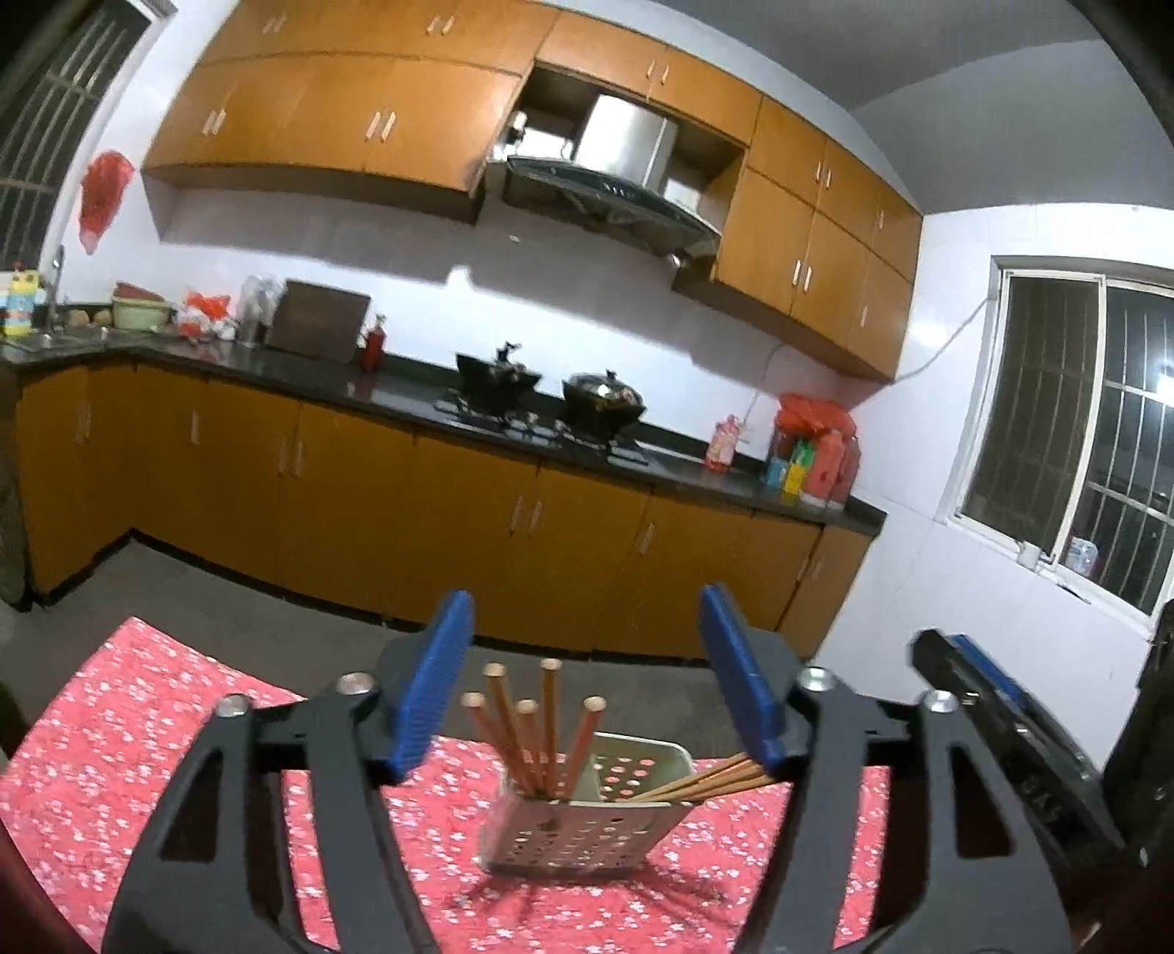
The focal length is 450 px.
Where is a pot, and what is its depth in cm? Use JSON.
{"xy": [601, 405], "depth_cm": 157.9}
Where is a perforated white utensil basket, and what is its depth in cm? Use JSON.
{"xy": [588, 836], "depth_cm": 24.8}
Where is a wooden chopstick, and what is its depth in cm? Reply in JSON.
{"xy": [593, 707], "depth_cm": 16.6}
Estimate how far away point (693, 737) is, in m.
1.334
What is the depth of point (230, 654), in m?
0.953
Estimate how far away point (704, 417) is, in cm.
206.4
